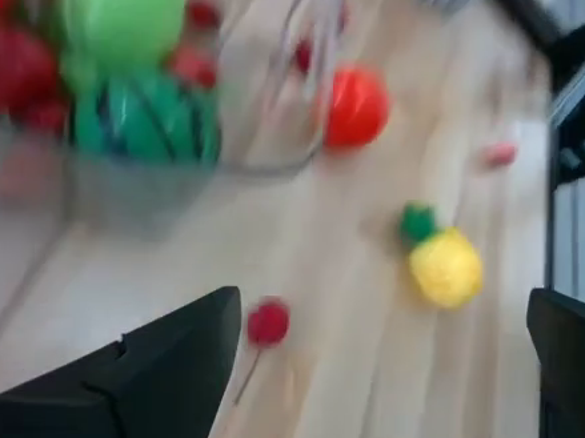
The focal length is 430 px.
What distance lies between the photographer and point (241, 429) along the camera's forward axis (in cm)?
21.5

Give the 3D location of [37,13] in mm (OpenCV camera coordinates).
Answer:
(-107, -87, 200)

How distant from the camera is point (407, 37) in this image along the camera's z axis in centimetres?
39.1

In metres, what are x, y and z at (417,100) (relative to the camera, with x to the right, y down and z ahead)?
(0.111, -0.105, 0.372)

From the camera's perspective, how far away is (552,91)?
0.55 metres

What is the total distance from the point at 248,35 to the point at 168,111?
14.3 cm

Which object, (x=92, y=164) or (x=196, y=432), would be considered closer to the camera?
(x=196, y=432)

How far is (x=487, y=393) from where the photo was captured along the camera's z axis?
1.031 feet

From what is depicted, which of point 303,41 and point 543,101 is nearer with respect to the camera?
point 303,41

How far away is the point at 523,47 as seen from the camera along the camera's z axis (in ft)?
1.75

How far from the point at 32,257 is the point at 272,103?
0.527 feet

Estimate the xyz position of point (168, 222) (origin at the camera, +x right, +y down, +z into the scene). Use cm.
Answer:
(-6.2, 0.2, 22.7)

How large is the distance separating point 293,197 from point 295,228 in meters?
0.02

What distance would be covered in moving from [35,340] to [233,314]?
0.12 m

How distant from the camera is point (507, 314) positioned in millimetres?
355

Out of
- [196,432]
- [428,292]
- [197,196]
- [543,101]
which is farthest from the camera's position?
[543,101]

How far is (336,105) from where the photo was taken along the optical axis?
0.27m

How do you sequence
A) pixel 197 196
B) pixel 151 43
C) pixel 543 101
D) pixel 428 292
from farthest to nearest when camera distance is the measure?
1. pixel 543 101
2. pixel 428 292
3. pixel 197 196
4. pixel 151 43

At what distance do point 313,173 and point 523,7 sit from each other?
0.45m

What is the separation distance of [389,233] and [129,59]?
194 mm

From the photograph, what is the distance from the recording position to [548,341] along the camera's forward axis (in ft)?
0.30

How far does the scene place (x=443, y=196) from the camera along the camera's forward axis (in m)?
0.35

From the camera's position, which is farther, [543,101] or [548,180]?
[543,101]
